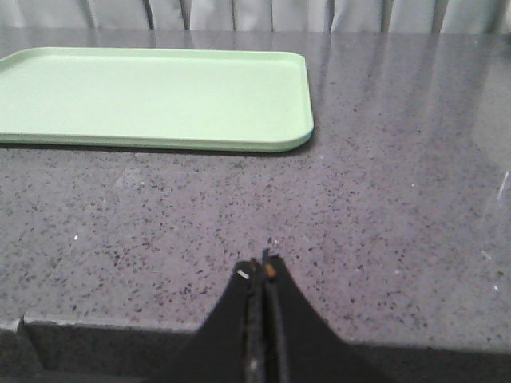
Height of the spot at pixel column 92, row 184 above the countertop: 0.000 m
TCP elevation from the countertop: 0.058 m
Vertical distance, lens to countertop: 0.147 m
